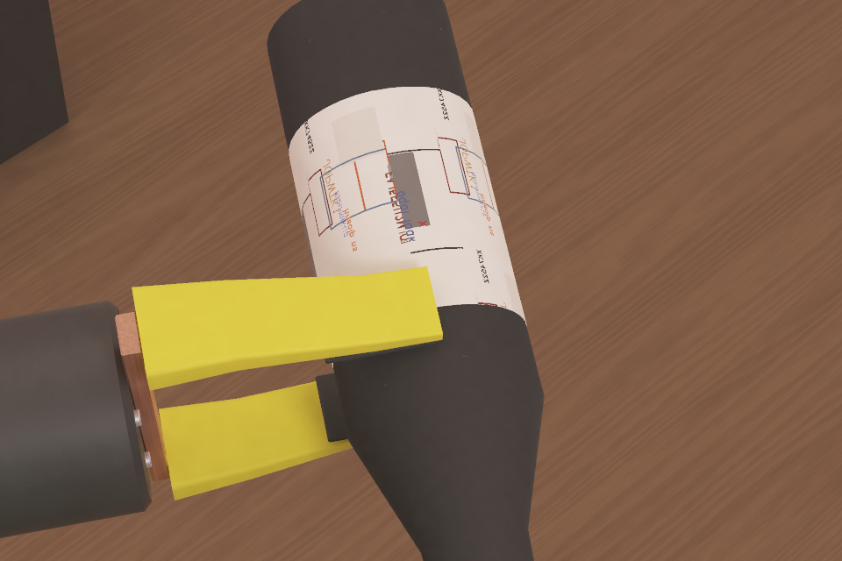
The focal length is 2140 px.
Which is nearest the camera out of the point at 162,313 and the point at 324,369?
point at 162,313

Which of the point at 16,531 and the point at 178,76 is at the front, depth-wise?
point at 16,531

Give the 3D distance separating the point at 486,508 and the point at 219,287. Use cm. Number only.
9.9

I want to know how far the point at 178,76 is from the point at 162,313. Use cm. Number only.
174.7

